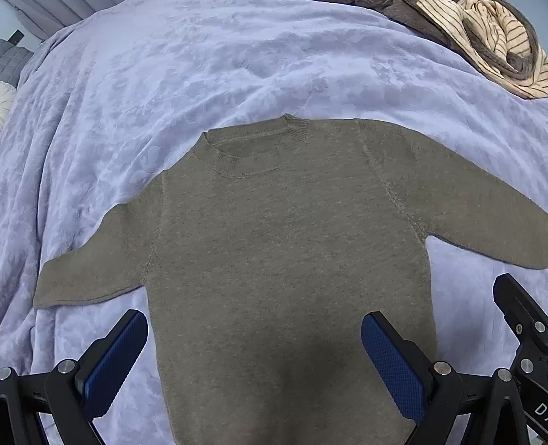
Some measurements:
Question: I'd like to know the distance between pixel 313,212 and the lilac blanket at 167,63.
Answer: 49.0 centimetres

Question: The lilac blanket at 167,63 closer than 70 centimetres to the lens?
Answer: Yes

Question: Looking at this photo, is pixel 353,186 farther from the camera than pixel 355,330?
Answer: Yes

Question: I need to know which is nearer the camera, pixel 185,428 or pixel 50,311.
Answer: Pixel 185,428

Question: Let me know the depth of pixel 313,212.
Answer: 33.8 centimetres

Question: From the camera, how far is pixel 382,153?
Answer: 33.4 centimetres

Question: What's the straight distance from pixel 382,153 over to pixel 353,186?
Answer: 6.9 centimetres

Question: How far does the camera sit from pixel 387,192?
Answer: 32.4 centimetres

